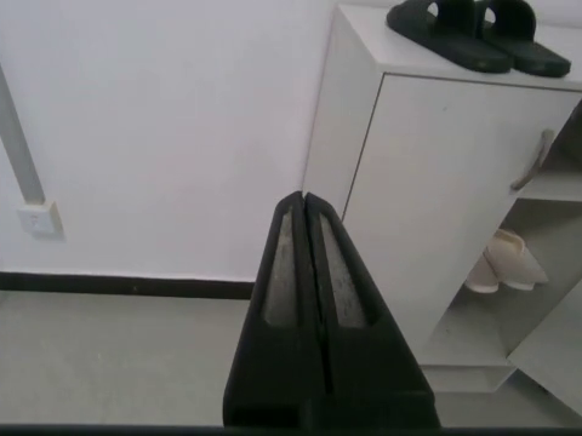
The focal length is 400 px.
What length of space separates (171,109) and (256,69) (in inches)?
6.20

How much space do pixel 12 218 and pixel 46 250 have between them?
0.10 metres

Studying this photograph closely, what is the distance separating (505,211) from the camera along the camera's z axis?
0.54m

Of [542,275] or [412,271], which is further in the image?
[542,275]

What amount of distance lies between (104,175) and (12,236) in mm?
267

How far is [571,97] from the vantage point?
440mm

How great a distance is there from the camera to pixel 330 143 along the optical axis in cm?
57.3

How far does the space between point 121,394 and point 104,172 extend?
0.44 m

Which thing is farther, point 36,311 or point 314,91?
point 36,311

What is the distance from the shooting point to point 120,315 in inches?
34.29

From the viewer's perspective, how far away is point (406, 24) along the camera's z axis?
0.47m

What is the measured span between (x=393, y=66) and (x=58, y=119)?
55.1 cm

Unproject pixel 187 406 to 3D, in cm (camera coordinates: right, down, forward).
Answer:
(-21.0, 37.9, 77.1)

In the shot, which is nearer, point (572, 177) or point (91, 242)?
point (572, 177)

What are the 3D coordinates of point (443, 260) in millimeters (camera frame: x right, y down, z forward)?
(222, 63, 588)

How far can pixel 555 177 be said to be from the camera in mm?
646

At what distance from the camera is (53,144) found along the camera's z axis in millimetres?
666

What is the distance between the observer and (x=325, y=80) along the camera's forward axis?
2.008 ft

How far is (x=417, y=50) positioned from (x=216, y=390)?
70.6cm

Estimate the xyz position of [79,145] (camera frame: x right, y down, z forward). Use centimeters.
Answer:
(-37.5, -12.8, 67.3)

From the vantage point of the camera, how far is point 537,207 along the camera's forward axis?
76.1 centimetres
